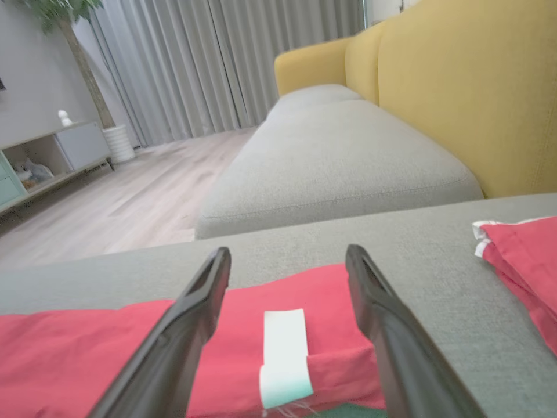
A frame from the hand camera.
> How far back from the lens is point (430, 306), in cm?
19.8 cm or so.
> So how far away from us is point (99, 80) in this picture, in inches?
About 129.9 in.
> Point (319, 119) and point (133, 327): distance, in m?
0.956 m
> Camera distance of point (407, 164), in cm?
I'd estimate 53.5 cm.
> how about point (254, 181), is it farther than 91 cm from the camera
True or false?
false
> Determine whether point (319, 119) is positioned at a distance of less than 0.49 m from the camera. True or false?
false
